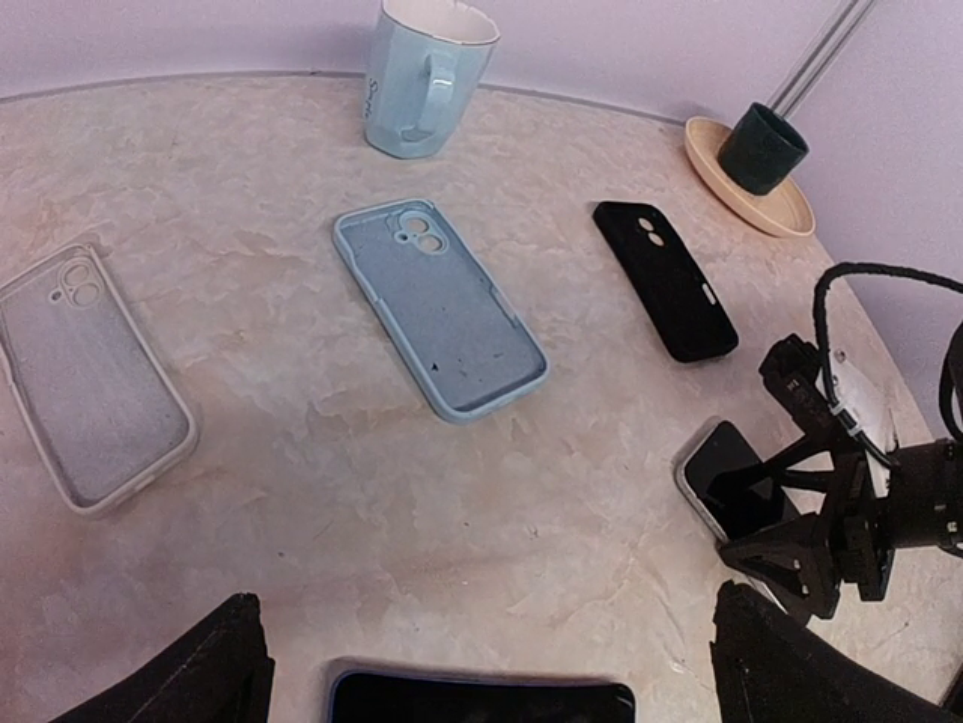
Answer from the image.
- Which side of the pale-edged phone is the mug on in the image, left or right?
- Left
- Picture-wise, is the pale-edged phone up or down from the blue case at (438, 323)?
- Down
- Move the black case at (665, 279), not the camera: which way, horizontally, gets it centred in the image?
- Left
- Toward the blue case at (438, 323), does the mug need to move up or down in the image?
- Down
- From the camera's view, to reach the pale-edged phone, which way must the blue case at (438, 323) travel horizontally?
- Right
